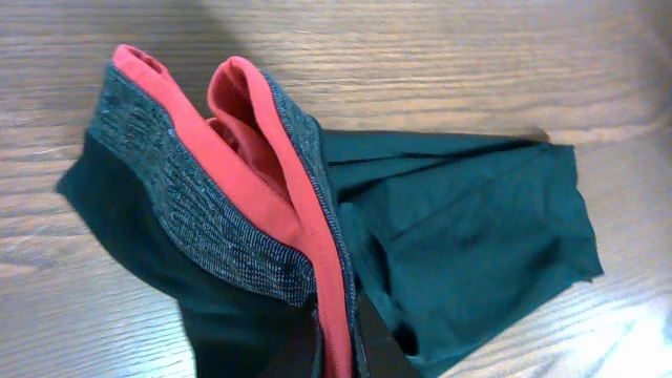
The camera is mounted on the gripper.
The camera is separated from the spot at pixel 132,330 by 0.208 metres.
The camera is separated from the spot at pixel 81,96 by 0.211 metres.
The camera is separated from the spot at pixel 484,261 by 0.285 metres.
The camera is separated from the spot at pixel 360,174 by 0.260 metres.
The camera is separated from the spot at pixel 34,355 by 0.192 metres.
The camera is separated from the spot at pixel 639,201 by 0.365 metres.
